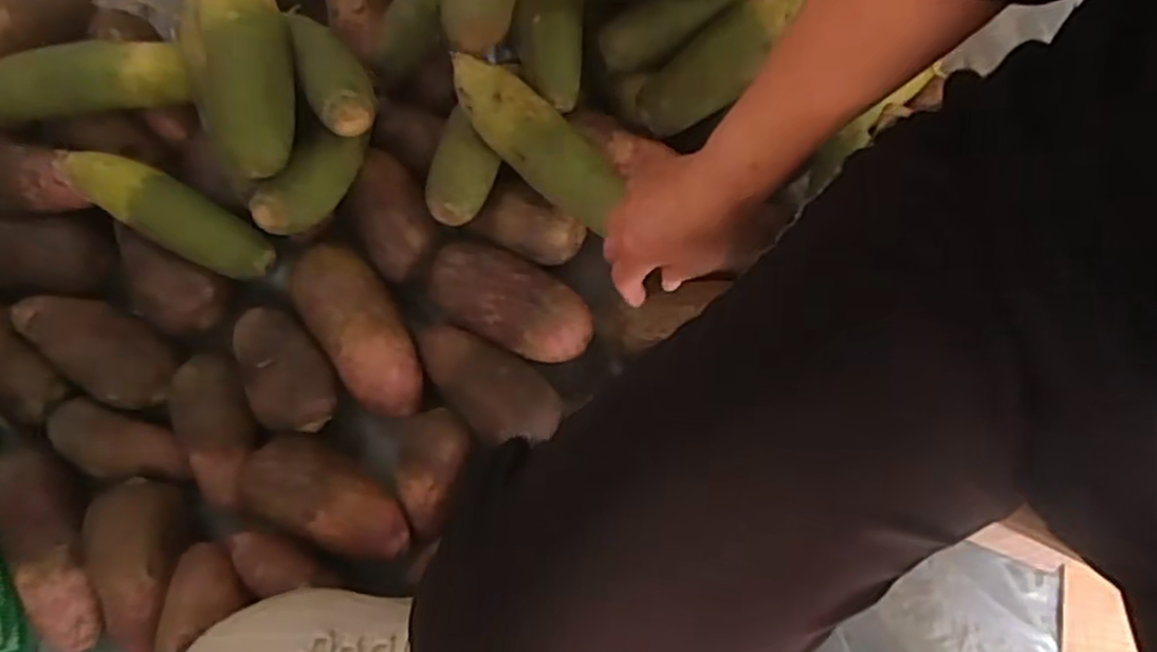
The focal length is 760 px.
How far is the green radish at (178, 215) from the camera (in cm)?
65.6
